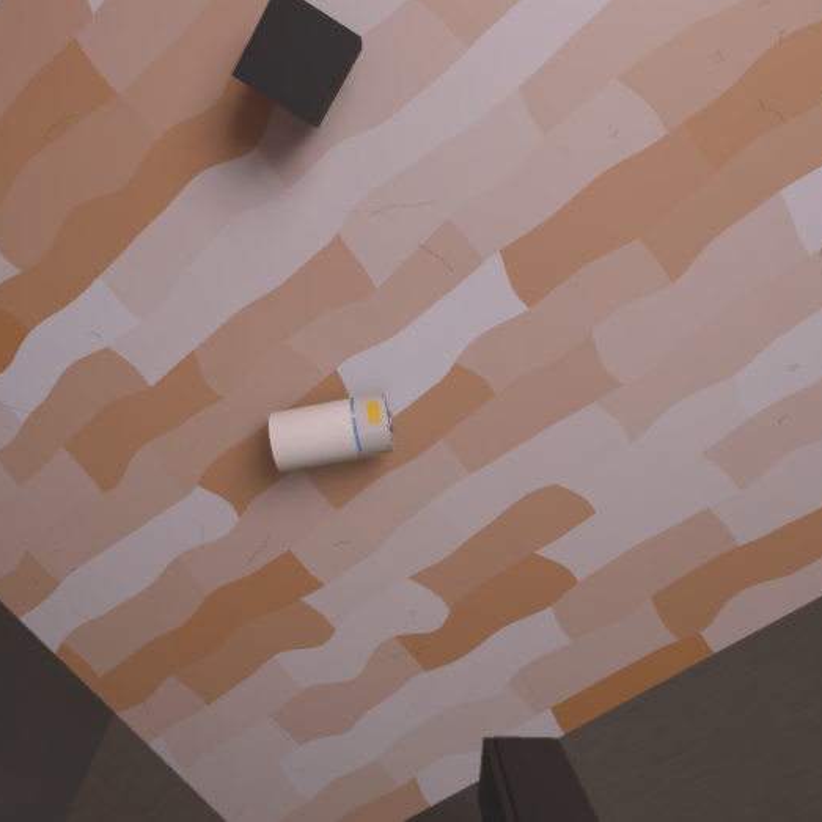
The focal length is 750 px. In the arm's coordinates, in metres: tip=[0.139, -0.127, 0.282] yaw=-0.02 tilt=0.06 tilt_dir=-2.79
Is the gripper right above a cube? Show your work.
Cube: pixel (297, 57)
Going straight down, the gripper lands at: (318, 342)
Offset right in the picture: about -0.005 m
Offset up in the picture: about 0.109 m
Picture right, in the arm's axes = (cos(yaw), sin(yaw)) = (cos(-0.02), sin(-0.02)) = (1.000, -0.020)
Picture up, in the arm's axes = (-sin(yaw), cos(yaw)) = (0.020, 1.000)
Move = offset right * picture right + offset up * picture up = -0.005 * (1.000, -0.020) + 0.109 * (0.020, 1.000) = (-0.003, 0.109) m
New position = tip + move = (0.139, -0.127) + (-0.003, 0.109) = (0.136, -0.018) m
Distance to move = sqrt((-0.003)^2 + 0.109^2) = 0.109 m
Lined up (within 0.02 m)? 0.109 >= 0.02, so no
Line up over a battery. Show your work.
Battery: pixel (332, 433)
Going straight down, the gripper lands at: (318, 342)
Offset right in the picture: about 0.009 m
Offset up in the picture: about -0.032 m
Picture right, in the arm's axes = (cos(yaw), sin(yaw)) = (cos(-0.02), sin(-0.02)) = (1.000, -0.020)
Picture up, in the arm's axes = (-sin(yaw), cos(yaw)) = (0.020, 1.000)
Move = offset right * picture right + offset up * picture up = 0.009 * (1.000, -0.020) + (-0.032) * (0.020, 1.000) = (0.008, -0.032) m
New position = tip + move = (0.139, -0.127) + (0.008, -0.032) = (0.147, -0.159) m
Distance to move = sqrt(0.008^2 + (-0.032)^2) = 0.033 m
Lined up already (within 0.02 m)? 0.033 >= 0.02, so no
